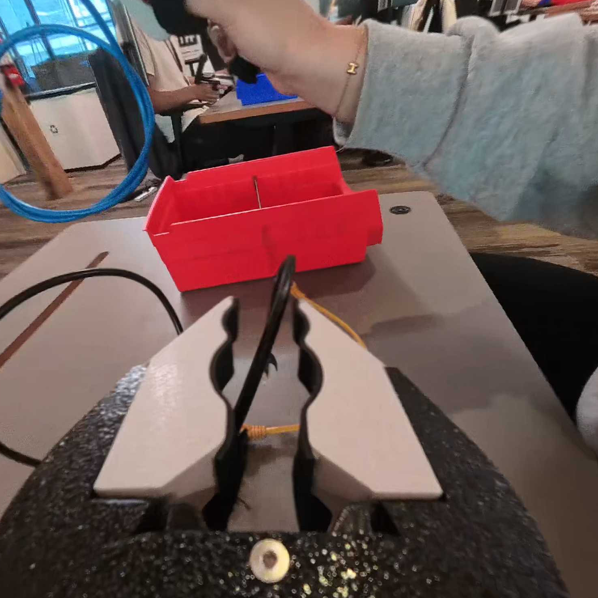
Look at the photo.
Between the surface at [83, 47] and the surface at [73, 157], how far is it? 145.5 centimetres
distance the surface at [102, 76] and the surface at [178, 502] 232.3 centimetres
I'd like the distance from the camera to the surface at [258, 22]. 24.2 centimetres
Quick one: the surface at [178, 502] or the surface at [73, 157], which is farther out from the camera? the surface at [73, 157]
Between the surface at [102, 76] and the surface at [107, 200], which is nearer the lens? the surface at [107, 200]
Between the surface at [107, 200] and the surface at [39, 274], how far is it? 40.2 centimetres
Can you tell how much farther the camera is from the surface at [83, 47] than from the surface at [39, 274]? 364.5 centimetres
